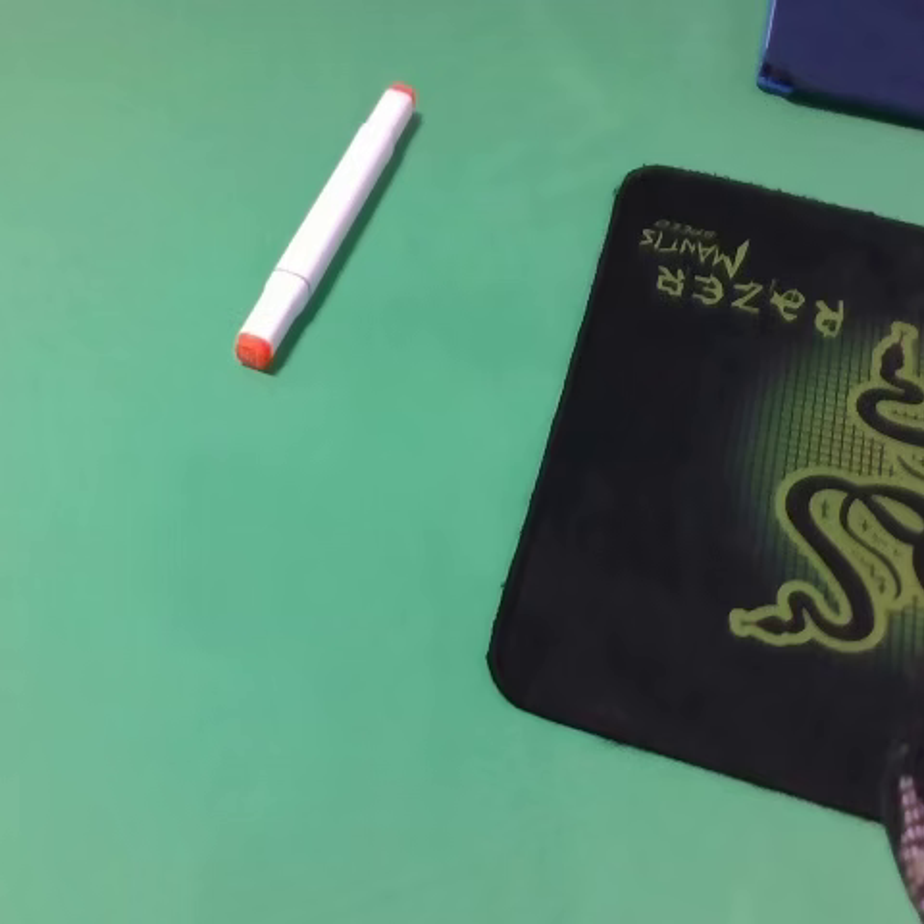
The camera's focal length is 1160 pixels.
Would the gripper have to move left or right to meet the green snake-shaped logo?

right

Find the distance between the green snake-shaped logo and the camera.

399 millimetres

